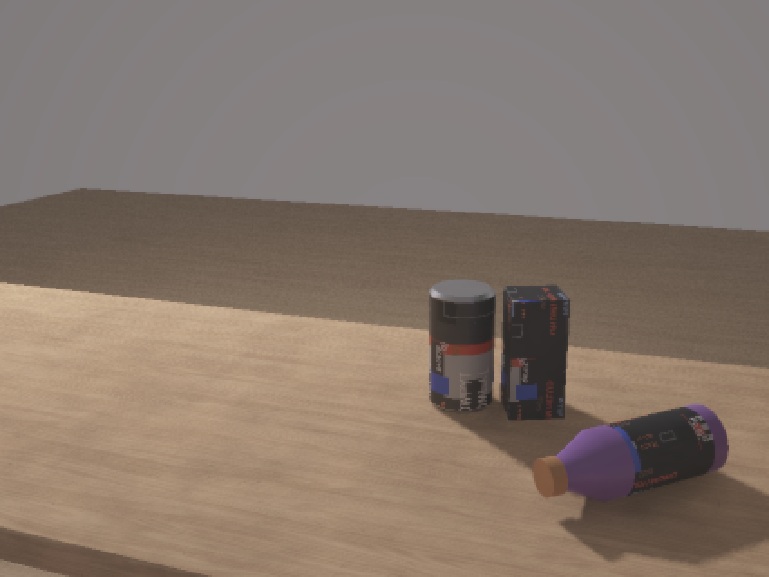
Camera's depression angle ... 17 deg
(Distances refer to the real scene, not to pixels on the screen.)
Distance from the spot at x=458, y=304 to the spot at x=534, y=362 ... 0.092 m
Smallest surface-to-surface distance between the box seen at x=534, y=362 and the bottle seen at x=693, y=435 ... 0.097 m
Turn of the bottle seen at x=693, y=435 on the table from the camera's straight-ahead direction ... 68 deg
